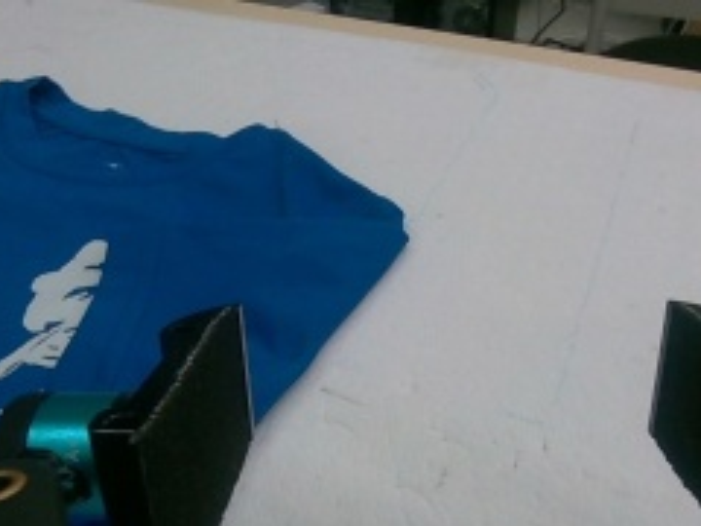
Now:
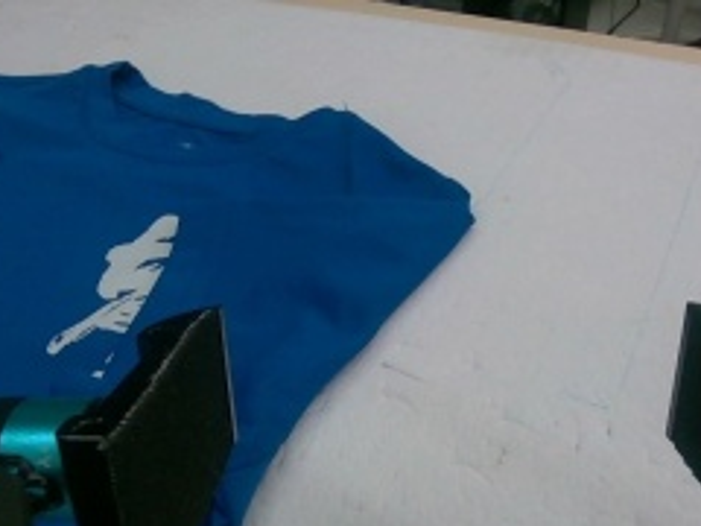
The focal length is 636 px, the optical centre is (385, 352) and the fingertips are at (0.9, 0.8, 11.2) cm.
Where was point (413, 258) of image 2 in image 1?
[349, 279]
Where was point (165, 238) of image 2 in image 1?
[93, 264]
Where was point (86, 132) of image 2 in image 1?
[3, 152]
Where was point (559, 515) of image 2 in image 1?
out of view
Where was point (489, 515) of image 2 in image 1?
out of view
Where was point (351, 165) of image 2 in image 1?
[284, 184]
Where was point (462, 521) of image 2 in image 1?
out of view
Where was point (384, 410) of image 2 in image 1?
[325, 437]
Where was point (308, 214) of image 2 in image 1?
[241, 237]
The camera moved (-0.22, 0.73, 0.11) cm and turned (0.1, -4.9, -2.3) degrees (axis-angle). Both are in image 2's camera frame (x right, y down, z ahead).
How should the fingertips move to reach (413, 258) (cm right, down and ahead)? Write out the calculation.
Same point in image 1: (349, 279)
Lens distortion: small
Without the rotation = (349, 279) rotated by (-0.1, 4.9, 2.3) degrees = (406, 280)
Disparity in y = 280 - 258 = 22 px
Pixels from centre = 280 - 352 = -72 px
Depth = (focal length * move down - pixels from centre * move ahead) / disparity = (636 * 0.73 - (-72) * 0.11) / 22 = (464.28 - (-7.92)) / 22 = 472.2 / 22 = 21.5 cm
Right of the camera = (x - centre x) * depth / focal length = (413 - 385) * 21.5 / 636 = 0.9 cm
Down from the camera = (y - centre y) * depth / focal length = (258 - 352) * 21.5 / 636 = -3.2 cm
From the fingertips = (right, down, depth) - fingertips = (0.9, -3.2, 21.5) - (0.9, 0.8, 11.2) = (0.0, -4.0, 10.3) cm
Between the fingers? no
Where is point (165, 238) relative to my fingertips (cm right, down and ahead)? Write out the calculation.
Same point in image 1: (93, 264)
Lens distortion: small
Without the rotation = (93, 264) rotated by (-0.1, 4.9, 2.3) degrees = (160, 258)
Disparity in y = 258 - 238 = 20 px
Pixels from centre = 258 - 352 = -94 px
Depth = (focal length * move down - pixels from centre * move ahead) / disparity = (636 * 0.73 - (-94) * 0.11) / 20 = (464.28 - (-10.34)) / 20 = 474.62 / 20 = 23.7 cm
Right of the camera = (x - centre x) * depth / focal length = (165 - 385) * 23.7 / 636 = -8.2 cm
Down from the camera = (y - centre y) * depth / focal length = (238 - 352) * 23.7 / 636 = -4.2 cm
From the fingertips = (right, down, depth) - fingertips = (-8.2, -4.2, 23.7) - (0.9, 0.8, 11.2) = (-9.1, -5.0, 12.5) cm
Between the fingers? no
